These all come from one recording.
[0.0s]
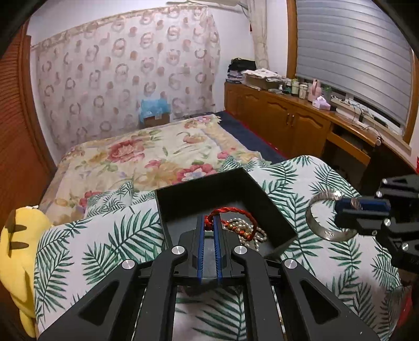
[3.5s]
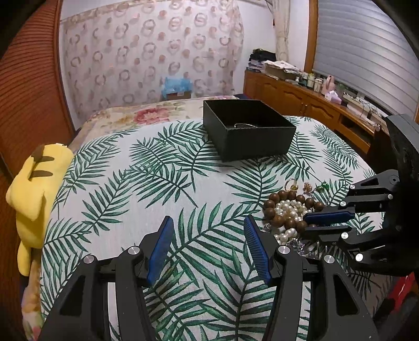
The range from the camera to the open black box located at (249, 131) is 209 mm.
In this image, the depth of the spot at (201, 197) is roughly 193 mm.
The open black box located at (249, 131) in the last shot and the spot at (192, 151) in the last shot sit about 98 mm from each other.
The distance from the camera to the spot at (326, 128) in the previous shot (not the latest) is 948 mm.
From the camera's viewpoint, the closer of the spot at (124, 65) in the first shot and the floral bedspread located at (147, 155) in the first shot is the floral bedspread located at (147, 155) in the first shot.
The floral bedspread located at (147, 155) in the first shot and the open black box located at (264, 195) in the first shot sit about 852 mm from each other.
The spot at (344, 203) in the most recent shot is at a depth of 123 mm.
